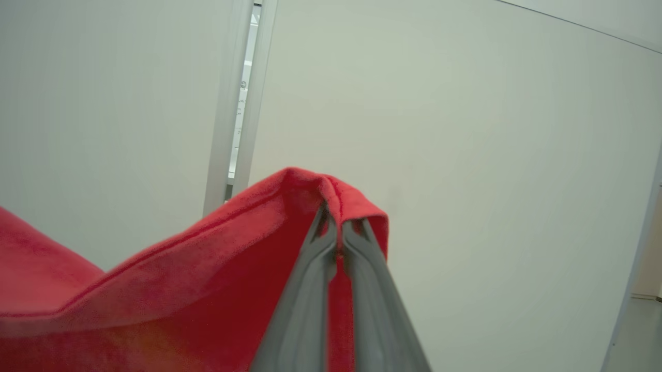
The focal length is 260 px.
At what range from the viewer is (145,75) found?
1.729 ft

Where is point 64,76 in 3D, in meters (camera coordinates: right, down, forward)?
(-0.561, -0.228, 0.512)

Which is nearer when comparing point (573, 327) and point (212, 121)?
point (212, 121)

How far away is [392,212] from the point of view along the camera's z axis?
1.907ft

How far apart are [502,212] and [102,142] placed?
91.3cm

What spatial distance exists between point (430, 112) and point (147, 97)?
617 mm

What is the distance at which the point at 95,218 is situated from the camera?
1.740 feet

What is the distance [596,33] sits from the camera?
1.968ft

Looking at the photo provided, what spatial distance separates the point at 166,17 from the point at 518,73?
0.800 metres

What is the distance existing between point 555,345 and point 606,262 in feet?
0.834

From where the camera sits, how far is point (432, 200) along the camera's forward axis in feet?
1.932

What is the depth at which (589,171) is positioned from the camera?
0.614 m

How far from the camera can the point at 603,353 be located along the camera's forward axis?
2.092ft

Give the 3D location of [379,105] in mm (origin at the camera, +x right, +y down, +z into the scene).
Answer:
(113, -175, 570)

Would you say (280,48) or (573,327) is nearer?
(280,48)

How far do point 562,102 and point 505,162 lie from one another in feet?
0.701

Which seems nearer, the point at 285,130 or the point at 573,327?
the point at 285,130

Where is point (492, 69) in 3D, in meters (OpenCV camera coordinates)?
(0.380, -0.267, 0.586)

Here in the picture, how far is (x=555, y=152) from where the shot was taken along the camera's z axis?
23.85 inches

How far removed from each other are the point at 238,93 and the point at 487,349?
846mm

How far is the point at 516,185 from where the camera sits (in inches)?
23.69
